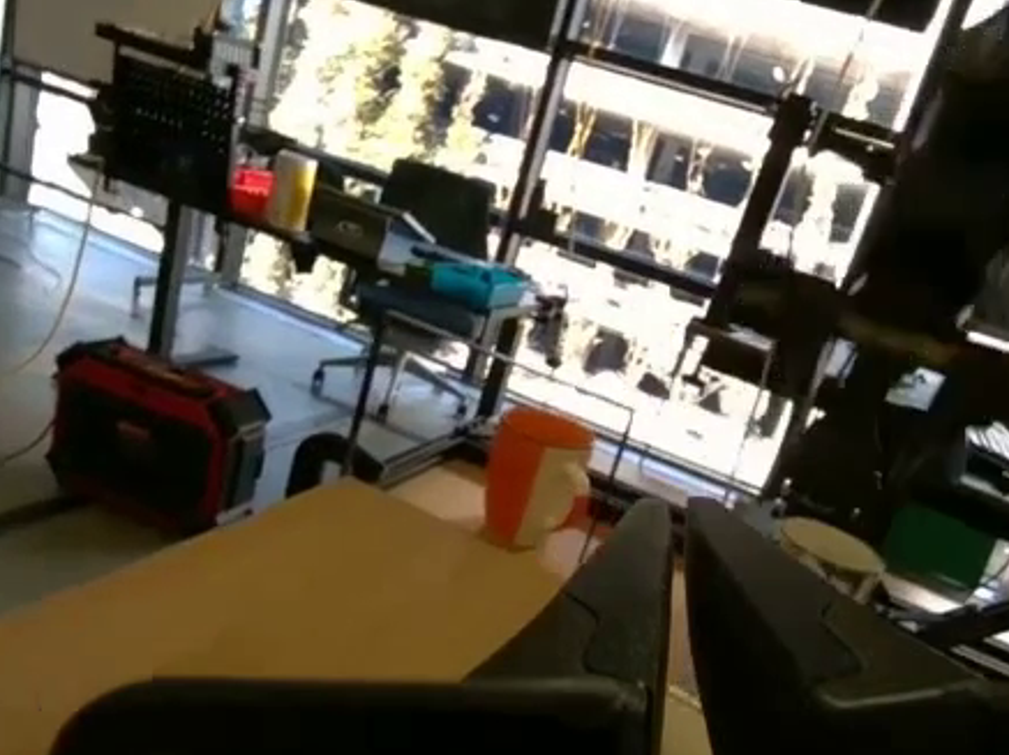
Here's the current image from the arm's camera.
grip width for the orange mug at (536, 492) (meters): 0.09
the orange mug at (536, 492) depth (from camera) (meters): 0.62
